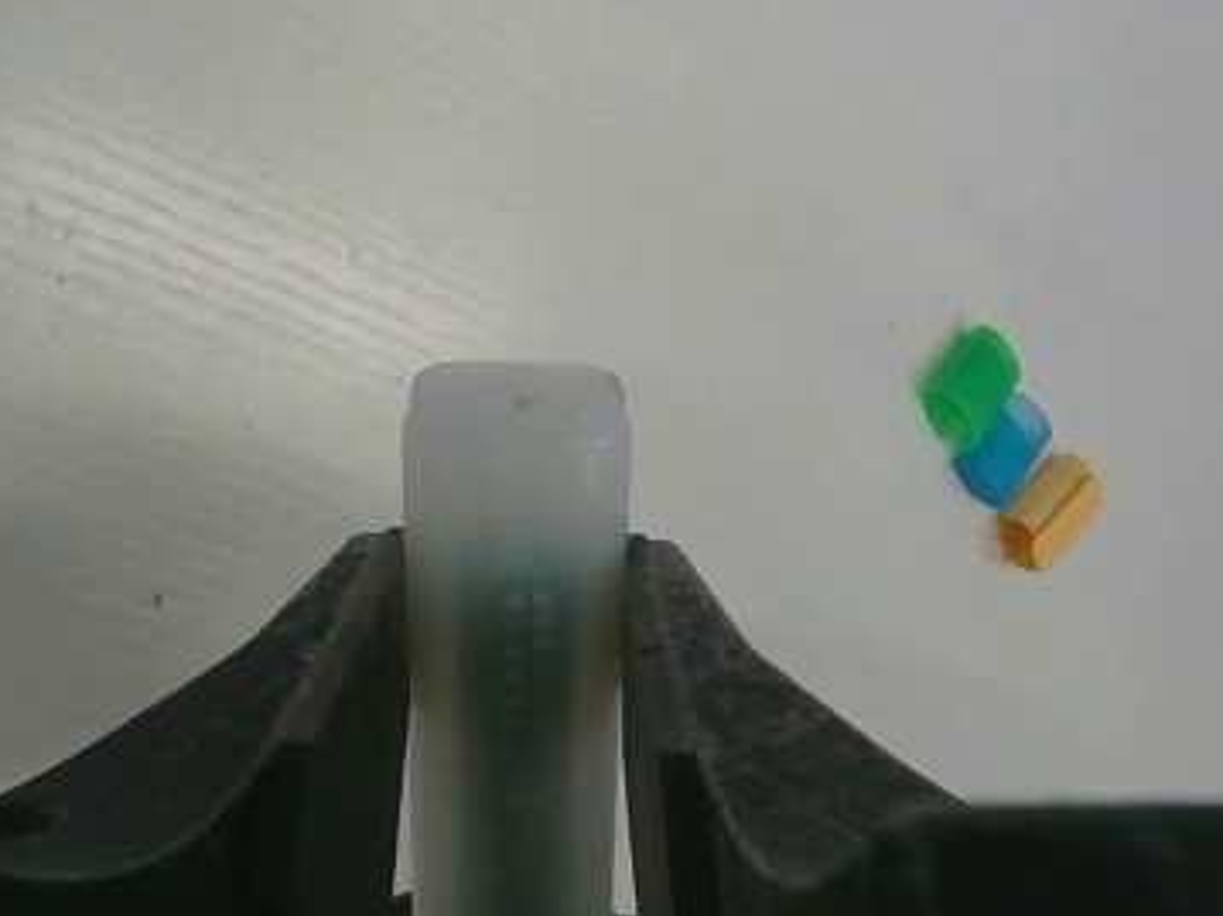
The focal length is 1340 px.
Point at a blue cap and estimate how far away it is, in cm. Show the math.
Position in the image: (995, 463)
Opposite edges: (970, 492), (1043, 415)
Size in pixels = √((1043 − 970)² + (492 − 415)²) = 106 px
True size ≈ 3.5 cm
Depth = focal length × true size ÷ size in pixels = 1340 × 3.5 ÷ 106 = 44.2 cm
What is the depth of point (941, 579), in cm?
43.2
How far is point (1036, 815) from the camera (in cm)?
3.4
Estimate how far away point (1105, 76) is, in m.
0.447
